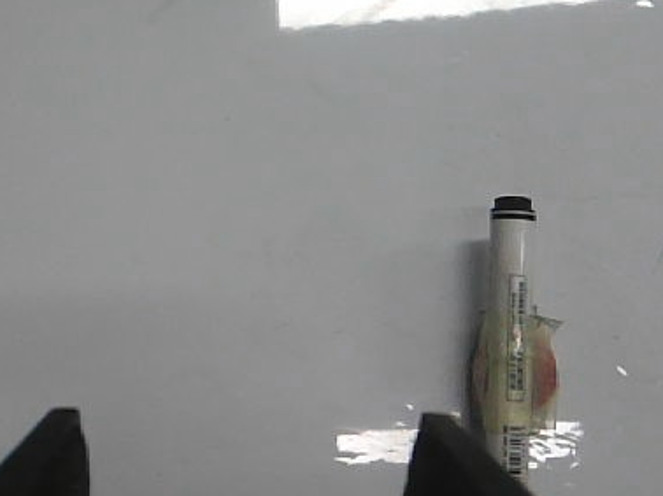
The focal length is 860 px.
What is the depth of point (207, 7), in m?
0.356
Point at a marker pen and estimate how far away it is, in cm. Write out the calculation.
Pixel: (511, 333)
Edge pixels: (473, 336), (550, 338)
Span in pixels = √((550 - 473)² + (338 - 336)²) = 77 px
Actual span ≈ 2.8 cm
Distance = focal length · actual span / span in pixels = 860 · 2.8 / 77 = 31.3 cm
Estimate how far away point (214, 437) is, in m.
0.325
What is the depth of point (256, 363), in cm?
33.0
